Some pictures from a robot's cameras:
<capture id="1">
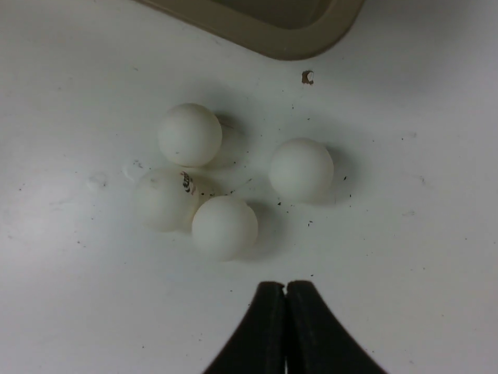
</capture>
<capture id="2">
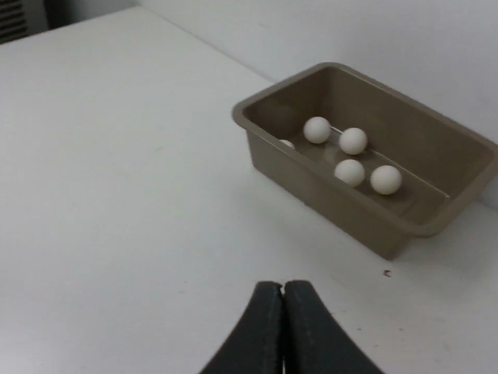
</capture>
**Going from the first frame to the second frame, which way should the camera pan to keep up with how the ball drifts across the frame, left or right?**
Right.

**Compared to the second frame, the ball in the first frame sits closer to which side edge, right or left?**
Left.

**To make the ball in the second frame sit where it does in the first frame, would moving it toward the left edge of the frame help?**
Yes.

